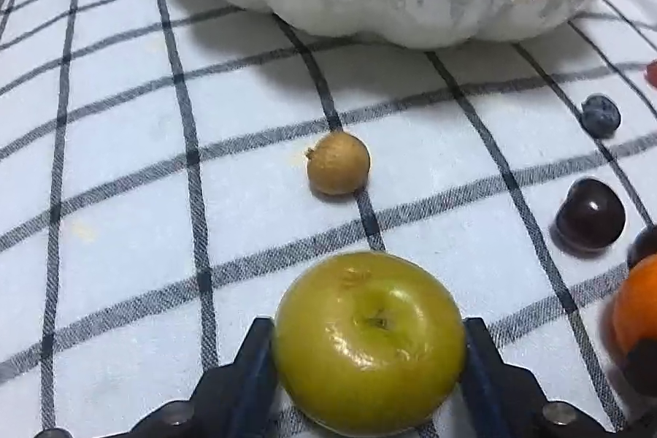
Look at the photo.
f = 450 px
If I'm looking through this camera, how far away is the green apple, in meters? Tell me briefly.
Estimated at 0.094 meters.
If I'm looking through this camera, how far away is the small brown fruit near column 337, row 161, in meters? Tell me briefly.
Estimated at 0.154 meters.
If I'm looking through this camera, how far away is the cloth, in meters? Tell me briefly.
Estimated at 0.151 meters.
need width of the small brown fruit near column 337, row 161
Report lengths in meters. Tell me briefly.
I'd estimate 0.022 meters.
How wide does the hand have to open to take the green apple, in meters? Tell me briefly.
Close to 0.044 meters.
